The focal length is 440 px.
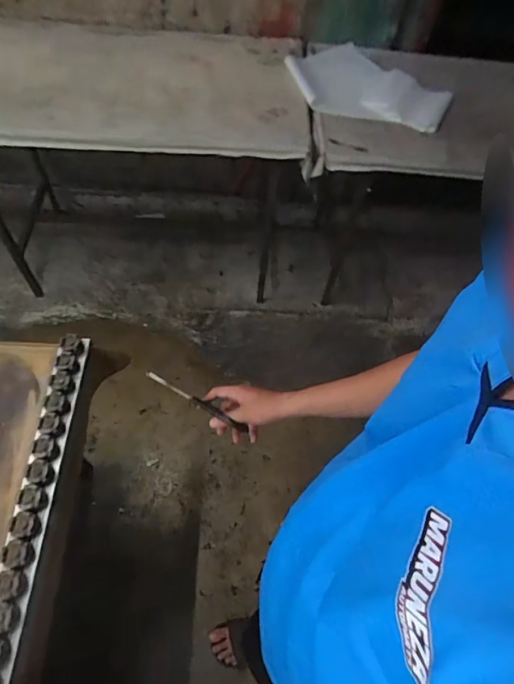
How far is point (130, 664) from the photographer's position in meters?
1.24

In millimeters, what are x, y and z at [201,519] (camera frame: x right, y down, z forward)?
(-183, 585, 1444)

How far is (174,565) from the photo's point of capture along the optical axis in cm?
137.0

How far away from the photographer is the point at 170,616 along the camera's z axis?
1312mm

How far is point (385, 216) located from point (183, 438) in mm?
1324

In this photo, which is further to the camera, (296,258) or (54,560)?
(296,258)

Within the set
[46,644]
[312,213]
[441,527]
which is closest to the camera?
[441,527]

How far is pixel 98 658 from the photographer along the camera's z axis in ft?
3.99

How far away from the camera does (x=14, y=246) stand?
172.9 cm

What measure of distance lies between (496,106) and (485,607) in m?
1.47

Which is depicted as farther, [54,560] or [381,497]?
[54,560]

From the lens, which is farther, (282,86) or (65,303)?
(65,303)

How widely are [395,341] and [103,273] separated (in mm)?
1346

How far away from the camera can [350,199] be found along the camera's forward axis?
6.480ft

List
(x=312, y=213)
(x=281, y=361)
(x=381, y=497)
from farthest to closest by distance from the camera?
1. (x=312, y=213)
2. (x=281, y=361)
3. (x=381, y=497)

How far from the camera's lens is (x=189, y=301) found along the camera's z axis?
6.115ft

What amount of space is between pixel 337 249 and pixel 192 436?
1.01 metres

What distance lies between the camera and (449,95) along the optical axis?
4.224 feet

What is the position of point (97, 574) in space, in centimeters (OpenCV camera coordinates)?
(-47.6, 69.2, 130.9)

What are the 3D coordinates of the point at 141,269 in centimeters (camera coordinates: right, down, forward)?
(-55.0, -34.5, 208.7)

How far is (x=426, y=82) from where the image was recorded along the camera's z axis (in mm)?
1288

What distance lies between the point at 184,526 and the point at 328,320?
974 mm

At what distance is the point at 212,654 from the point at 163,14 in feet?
6.54
